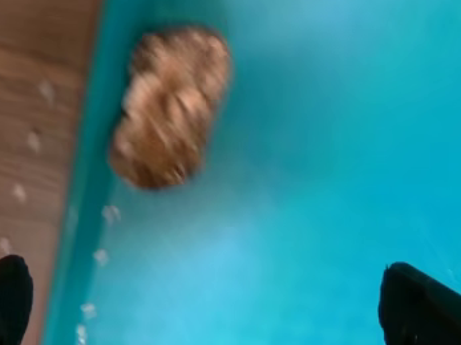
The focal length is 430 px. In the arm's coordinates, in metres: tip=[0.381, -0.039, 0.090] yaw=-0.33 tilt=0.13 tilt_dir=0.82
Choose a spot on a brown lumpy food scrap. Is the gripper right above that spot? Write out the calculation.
Brown lumpy food scrap: at (168, 105)
Going straight down, the gripper lands at: (195, 150)
Offset right in the picture ~ -0.010 m
Offset up in the picture ~ 0.019 m
Picture right, in the arm's axes = (cos(yaw), sin(yaw)) = (cos(-0.33), sin(-0.33)) = (0.946, -0.324)
Picture up, in the arm's axes = (-sin(yaw), cos(yaw)) = (0.324, 0.946)
Move = offset right * picture right + offset up * picture up = -0.010 * (0.946, -0.324) + 0.019 * (0.324, 0.946) = (-0.003, 0.021) m
Goal = tip + move = (0.381, -0.039) + (-0.003, 0.021) = (0.378, -0.018) m
Length of the move = sqrt((-0.003)**2 + 0.021**2) = 0.021 m
Lined up (within 0.02 m)? 0.021 >= 0.02, so no
